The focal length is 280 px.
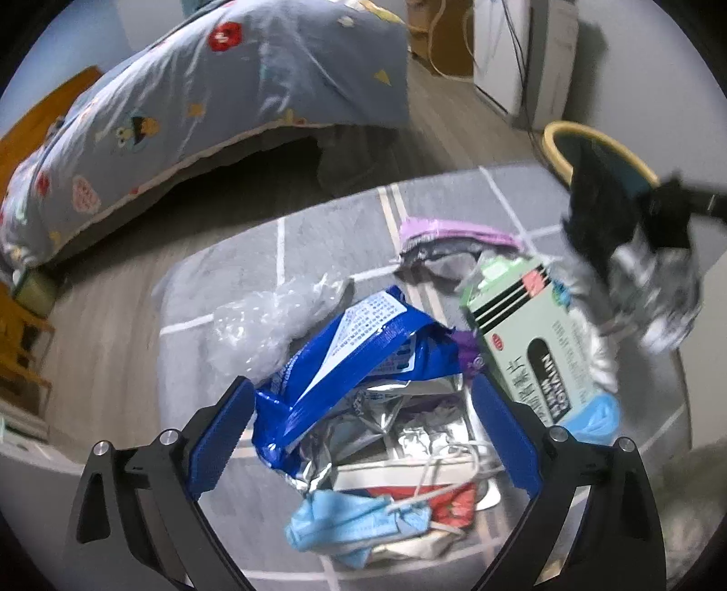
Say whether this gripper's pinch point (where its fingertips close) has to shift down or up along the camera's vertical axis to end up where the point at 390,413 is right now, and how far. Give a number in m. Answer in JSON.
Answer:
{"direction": "down", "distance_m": 0.038}

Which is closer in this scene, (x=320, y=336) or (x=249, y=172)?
(x=320, y=336)

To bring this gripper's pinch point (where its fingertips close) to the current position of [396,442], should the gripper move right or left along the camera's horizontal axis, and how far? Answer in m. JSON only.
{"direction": "right", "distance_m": 0.023}

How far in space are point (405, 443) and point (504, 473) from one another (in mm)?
79

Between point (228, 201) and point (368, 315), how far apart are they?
725 mm

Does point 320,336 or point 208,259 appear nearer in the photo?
point 320,336

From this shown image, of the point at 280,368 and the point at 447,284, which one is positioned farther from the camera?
the point at 447,284

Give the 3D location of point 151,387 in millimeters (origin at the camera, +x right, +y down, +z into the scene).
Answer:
(-465, 190, 460)

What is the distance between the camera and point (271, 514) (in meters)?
0.158

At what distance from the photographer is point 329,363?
16.0 centimetres

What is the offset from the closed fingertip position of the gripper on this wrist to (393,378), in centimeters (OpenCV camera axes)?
(1.7, 0.9, 2.3)

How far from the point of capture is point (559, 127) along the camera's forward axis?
0.965 feet

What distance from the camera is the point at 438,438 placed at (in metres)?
0.170

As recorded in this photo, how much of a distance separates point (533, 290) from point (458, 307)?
7.4 cm

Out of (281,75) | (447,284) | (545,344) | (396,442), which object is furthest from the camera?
(281,75)

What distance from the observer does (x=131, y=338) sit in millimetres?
530

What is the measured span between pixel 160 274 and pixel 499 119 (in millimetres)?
1223

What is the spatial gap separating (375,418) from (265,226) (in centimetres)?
23.4

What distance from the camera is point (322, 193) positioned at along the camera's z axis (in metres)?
0.652

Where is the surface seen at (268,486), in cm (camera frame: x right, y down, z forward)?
(-7.2, 14.2, 17.0)

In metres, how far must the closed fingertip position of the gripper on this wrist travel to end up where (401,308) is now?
0.050

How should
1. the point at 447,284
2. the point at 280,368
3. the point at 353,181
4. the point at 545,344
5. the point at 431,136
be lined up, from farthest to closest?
1. the point at 431,136
2. the point at 353,181
3. the point at 447,284
4. the point at 280,368
5. the point at 545,344

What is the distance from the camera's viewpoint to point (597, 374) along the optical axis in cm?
16.7

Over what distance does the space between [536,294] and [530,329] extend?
0.024m

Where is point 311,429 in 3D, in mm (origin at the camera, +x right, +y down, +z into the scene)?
(-33, 82, 162)

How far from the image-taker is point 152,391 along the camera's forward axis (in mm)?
455

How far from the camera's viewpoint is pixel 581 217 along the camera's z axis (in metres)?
0.140
